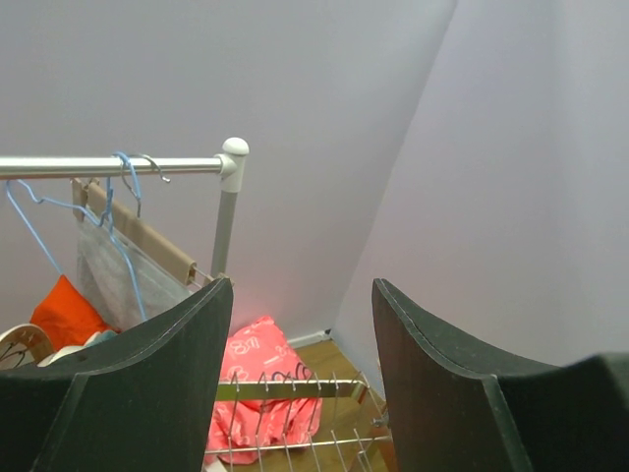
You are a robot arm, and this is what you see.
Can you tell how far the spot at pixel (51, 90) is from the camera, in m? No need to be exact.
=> About 0.49 metres
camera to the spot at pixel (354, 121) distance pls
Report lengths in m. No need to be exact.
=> About 0.81 metres
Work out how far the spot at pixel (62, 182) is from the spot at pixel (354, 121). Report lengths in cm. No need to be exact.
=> About 54 centimetres
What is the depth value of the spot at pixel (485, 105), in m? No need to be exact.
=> About 0.76 metres
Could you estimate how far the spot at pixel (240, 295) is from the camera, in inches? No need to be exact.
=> About 35 inches
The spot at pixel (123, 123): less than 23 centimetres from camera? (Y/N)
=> N
